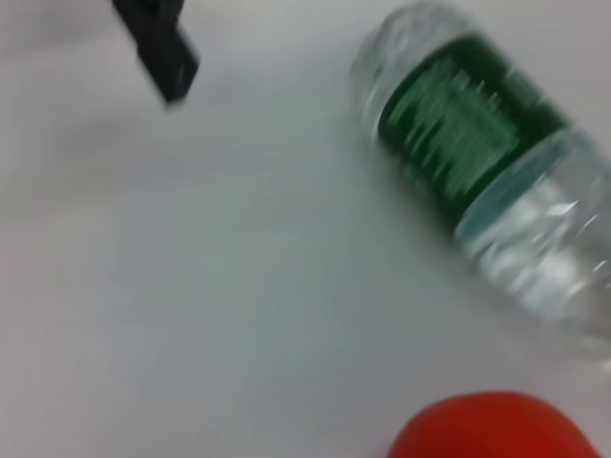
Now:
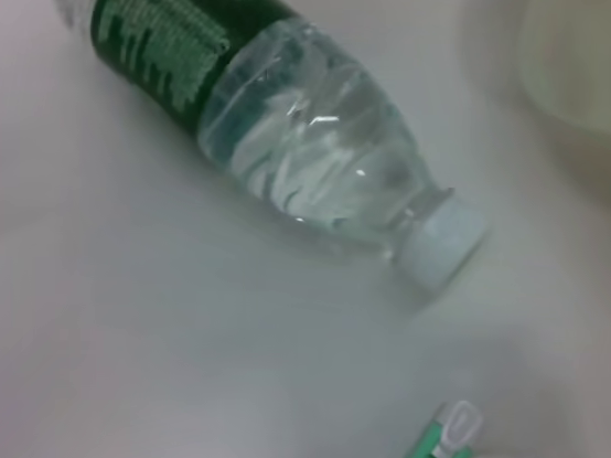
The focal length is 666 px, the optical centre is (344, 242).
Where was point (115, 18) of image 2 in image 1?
[412, 103]
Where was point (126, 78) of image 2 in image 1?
[400, 158]
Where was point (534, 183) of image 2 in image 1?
out of view
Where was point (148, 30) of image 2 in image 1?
[442, 119]
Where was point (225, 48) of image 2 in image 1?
[510, 148]
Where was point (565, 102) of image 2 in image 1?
out of view
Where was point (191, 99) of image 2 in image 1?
[465, 190]
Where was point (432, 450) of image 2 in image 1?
out of view
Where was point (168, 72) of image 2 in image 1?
[450, 160]
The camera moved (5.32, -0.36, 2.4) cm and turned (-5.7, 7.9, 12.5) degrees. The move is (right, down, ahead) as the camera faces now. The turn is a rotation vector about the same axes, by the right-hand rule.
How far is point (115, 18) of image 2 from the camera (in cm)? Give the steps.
Same point in image 1: (412, 103)
Lens distortion: small
With the camera's turn undone = (412, 103) rotated by (5.7, -7.9, -12.5) degrees = (281, 31)
Shift in x = 281 - 115 = 166 px
Pixels from centre = 281 - 344 = -63 px
Depth = (focal length * move right - pixels from centre * move ahead) / shift = (666 * 5.32 - (-63) * 2.4) / 166 = (3543.12 - (-151.2)) / 166 = 3694.32 / 166 = 22.3 cm
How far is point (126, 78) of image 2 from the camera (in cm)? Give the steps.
Same point in image 1: (400, 158)
Lens distortion: small
With the camera's turn undone = (400, 158) rotated by (5.7, -7.9, -12.5) degrees = (282, 90)
Shift in x = 282 - 126 = 156 px
Pixels from centre = 282 - 344 = -62 px
Depth = (focal length * move right - pixels from centre * move ahead) / shift = (666 * 5.32 - (-62) * 2.4) / 156 = (3543.12 - (-148.8)) / 156 = 3691.92 / 156 = 23.7 cm
